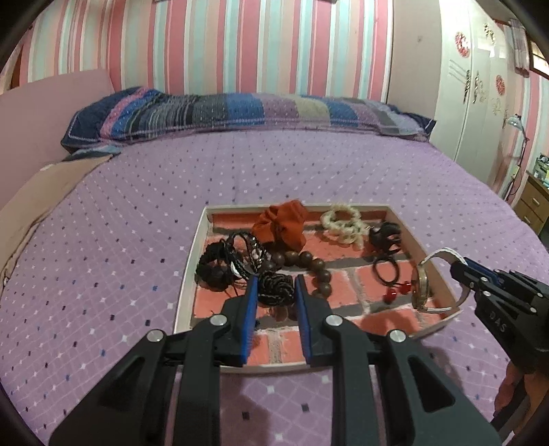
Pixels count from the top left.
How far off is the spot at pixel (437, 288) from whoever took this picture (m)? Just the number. 0.226
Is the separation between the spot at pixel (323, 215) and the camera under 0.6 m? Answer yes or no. Yes.
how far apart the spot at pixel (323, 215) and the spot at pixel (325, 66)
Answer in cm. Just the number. 153.4
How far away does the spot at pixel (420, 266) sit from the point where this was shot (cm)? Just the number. 16.4
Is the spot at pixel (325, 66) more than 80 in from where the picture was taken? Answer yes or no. No.
